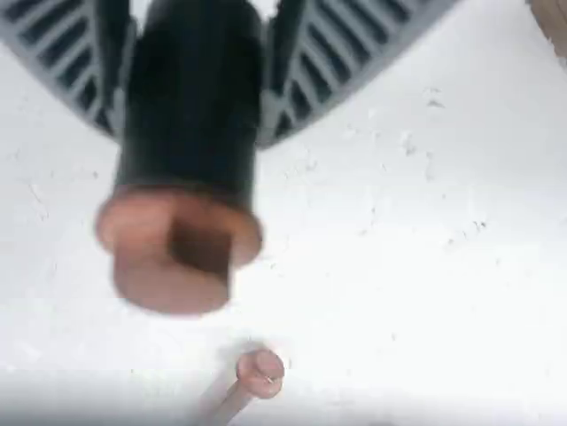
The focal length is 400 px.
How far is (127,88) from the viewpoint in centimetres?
11.6

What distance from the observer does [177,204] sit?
0.309 feet

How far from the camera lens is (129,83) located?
4.55 inches

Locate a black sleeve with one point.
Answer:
[190,98]
